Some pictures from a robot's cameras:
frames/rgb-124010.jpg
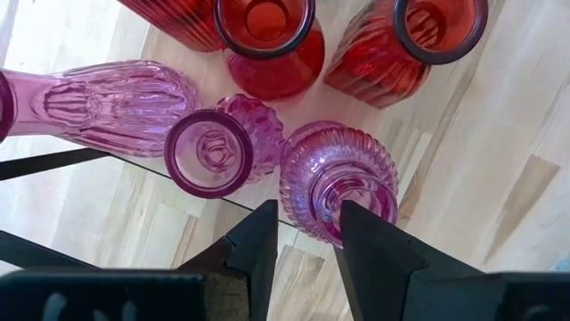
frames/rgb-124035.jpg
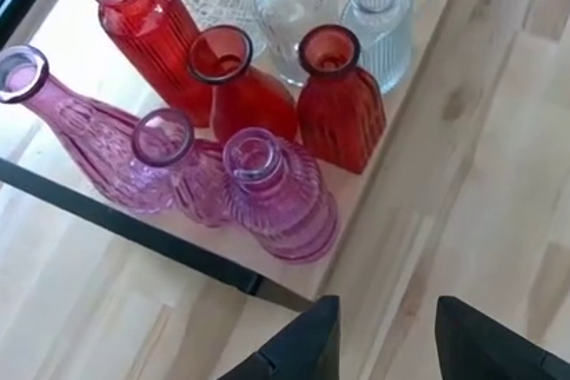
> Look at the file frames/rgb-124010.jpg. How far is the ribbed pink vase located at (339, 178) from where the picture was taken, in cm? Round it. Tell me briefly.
Looks like 11 centimetres.
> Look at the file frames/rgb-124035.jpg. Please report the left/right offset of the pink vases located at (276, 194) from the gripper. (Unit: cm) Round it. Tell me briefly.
Roughly 5 centimetres left for the pink vases located at (276, 194).
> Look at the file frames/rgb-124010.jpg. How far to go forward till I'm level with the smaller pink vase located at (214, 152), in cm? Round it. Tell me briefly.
Looks like 2 centimetres.
